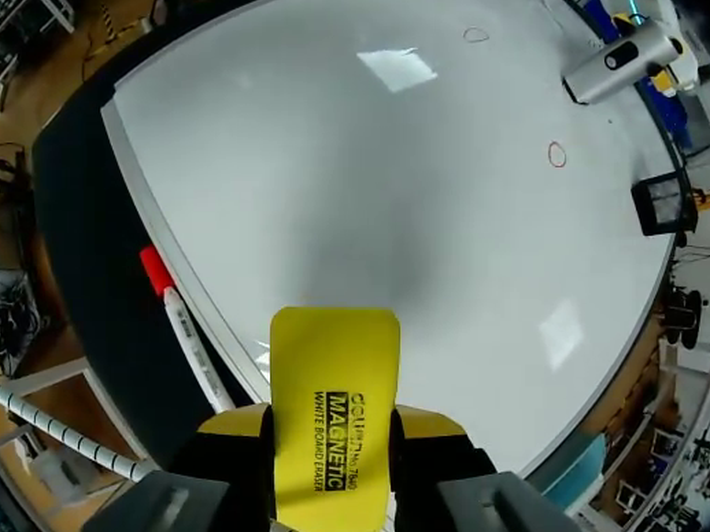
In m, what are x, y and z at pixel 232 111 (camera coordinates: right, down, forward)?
(-0.094, -0.125, 0.192)

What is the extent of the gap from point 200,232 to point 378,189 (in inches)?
5.16

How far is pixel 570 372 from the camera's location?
22.1 cm

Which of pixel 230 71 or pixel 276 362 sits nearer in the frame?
pixel 276 362

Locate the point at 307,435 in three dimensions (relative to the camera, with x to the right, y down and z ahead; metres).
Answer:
(-0.015, 0.056, 0.084)

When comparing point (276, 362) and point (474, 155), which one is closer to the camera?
point (276, 362)

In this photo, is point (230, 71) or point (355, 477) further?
point (230, 71)

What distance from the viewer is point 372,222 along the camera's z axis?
7.88 inches

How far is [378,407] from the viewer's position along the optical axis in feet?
0.29

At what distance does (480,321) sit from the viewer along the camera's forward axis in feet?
0.68

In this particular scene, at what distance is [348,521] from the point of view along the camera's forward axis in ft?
0.26

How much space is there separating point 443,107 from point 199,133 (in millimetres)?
203

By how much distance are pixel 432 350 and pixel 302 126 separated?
0.630ft

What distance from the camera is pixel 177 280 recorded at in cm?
17.9

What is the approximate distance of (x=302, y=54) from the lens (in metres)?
0.20

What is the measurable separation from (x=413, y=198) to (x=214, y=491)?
0.20 m

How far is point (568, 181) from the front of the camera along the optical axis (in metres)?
0.23

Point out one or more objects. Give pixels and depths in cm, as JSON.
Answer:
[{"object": "red-capped marker", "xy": [191, 351], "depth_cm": 17.3}, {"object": "eraser", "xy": [335, 416], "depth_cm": 8.6}]
